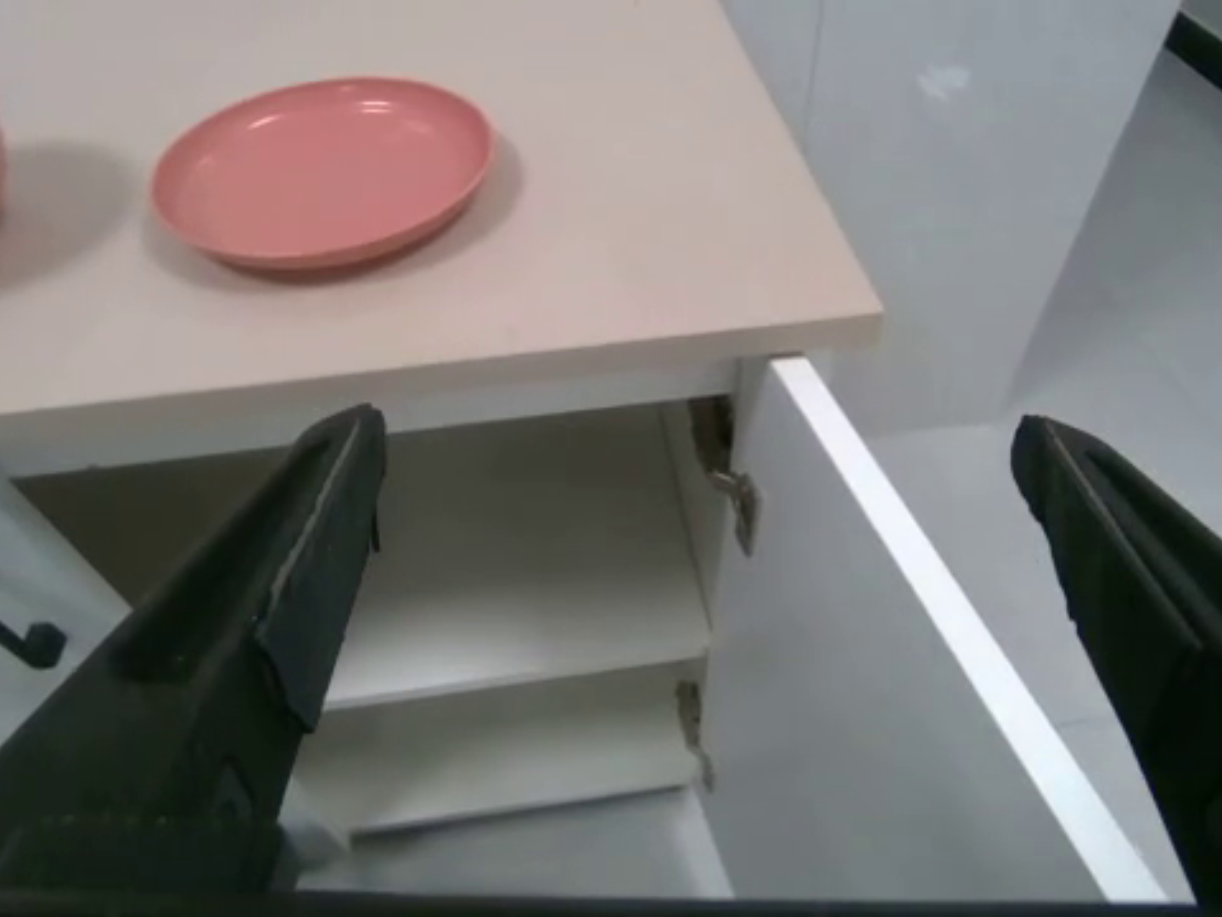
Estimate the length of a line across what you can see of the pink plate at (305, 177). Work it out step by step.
Real size: about 16.7 cm
Edge pixels: (153, 199), (490, 151)
Apparent size = sqrt((490 - 153)^2 + (199 - 151)^2) = 340 px
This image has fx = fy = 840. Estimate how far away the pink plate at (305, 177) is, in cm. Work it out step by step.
Depth = focal length * real size / apparent size = 840 * 16.7 / 340 = 41.3 cm
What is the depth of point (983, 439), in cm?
131.8
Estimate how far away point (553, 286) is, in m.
0.383
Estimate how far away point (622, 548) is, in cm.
71.1
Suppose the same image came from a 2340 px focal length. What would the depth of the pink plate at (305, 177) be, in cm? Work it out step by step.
Depth = focal length * real size / apparent size = 2340 * 16.7 / 340 = 114.9 cm
